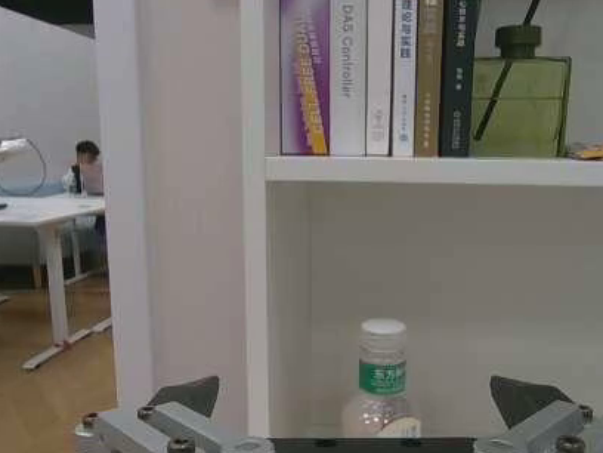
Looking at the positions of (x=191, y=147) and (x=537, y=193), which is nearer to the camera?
(x=537, y=193)

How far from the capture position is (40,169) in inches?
178.85

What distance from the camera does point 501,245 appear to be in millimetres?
669

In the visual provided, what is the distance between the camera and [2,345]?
10.427 ft

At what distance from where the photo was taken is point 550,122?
0.523 m

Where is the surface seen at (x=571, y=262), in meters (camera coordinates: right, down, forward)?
(0.312, 0.042, 0.659)

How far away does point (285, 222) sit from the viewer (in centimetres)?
55.0

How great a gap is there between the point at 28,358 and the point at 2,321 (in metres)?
0.743

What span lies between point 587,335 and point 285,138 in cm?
43.5

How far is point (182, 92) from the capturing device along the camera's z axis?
71.7cm

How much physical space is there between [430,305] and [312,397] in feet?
0.629

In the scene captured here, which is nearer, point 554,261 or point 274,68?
point 274,68

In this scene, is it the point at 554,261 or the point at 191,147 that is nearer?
the point at 554,261

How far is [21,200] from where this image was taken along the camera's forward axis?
12.177 ft

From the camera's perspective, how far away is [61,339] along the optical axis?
3090mm

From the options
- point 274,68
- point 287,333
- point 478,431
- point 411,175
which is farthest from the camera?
point 478,431

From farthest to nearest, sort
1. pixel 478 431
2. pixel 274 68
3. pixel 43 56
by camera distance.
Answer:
1. pixel 43 56
2. pixel 478 431
3. pixel 274 68

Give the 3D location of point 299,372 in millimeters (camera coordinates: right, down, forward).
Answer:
(-2, 163, 645)

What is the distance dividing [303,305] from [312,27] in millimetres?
304

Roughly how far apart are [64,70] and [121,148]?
5.107 m

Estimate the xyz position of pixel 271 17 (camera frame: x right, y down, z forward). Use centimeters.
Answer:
(-2.3, -16.4, 46.6)

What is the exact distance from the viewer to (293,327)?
59.5 cm

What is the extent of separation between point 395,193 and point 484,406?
28.4 cm
